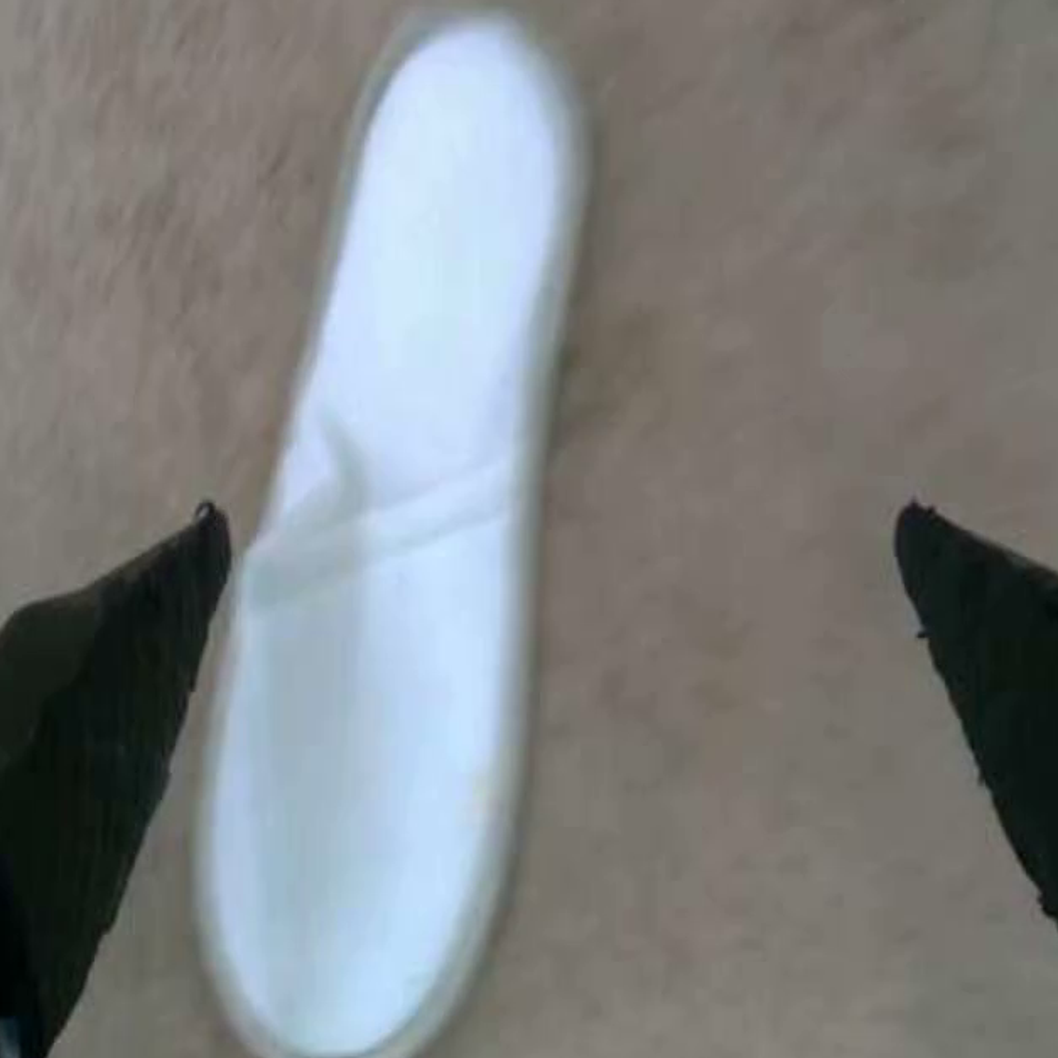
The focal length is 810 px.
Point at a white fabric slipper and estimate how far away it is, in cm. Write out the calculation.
Position in the image: (367, 739)
Endpoints: (262, 529), (532, 558)
Size in the image = √((532 − 262)² + (558 − 529)²) = 272 px
Physical size ≈ 9.0 cm
Distance from the camera = focal length × physical size / size in the image = 810 × 9.0 / 272 = 26.8 cm
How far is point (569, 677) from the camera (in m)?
0.27
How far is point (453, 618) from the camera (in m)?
0.25
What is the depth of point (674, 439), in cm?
26.4
